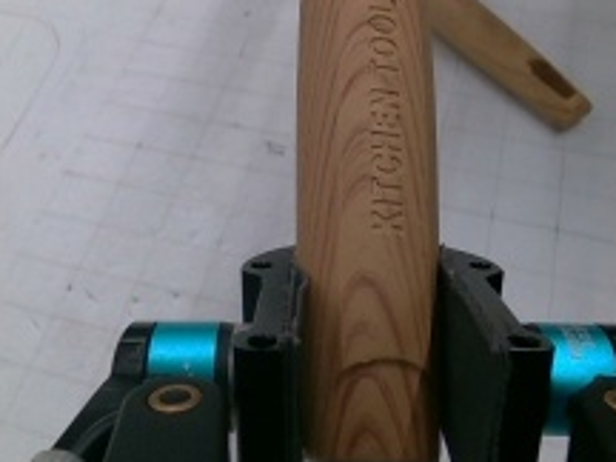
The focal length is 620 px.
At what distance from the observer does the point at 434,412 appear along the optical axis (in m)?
0.079

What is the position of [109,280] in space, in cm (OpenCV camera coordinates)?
(-7.2, 1.8, 22.3)

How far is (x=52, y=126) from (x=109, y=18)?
0.221 ft

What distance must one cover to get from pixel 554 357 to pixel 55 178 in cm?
22.2

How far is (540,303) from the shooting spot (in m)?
0.212

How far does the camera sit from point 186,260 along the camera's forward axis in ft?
0.741

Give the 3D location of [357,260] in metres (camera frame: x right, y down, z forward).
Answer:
(0.006, 0.004, 0.080)

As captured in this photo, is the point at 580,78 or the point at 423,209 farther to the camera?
the point at 580,78

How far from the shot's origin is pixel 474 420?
0.229 feet

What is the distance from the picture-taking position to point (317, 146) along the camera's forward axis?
0.288 feet

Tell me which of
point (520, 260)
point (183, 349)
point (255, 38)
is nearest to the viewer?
point (183, 349)

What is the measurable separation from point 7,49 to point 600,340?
0.962 ft

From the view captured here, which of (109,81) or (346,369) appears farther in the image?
(109,81)

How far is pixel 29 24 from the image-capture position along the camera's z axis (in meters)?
0.298

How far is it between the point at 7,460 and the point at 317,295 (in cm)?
15.8

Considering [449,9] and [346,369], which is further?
[449,9]

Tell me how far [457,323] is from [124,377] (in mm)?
41

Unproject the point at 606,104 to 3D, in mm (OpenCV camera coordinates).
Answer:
(123, -52, 260)

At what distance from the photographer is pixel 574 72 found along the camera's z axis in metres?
0.270

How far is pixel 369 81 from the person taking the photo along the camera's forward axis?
8.8 cm

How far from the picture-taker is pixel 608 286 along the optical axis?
0.215 metres

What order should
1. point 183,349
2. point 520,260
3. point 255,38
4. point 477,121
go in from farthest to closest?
point 255,38
point 477,121
point 520,260
point 183,349

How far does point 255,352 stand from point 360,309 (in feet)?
0.059
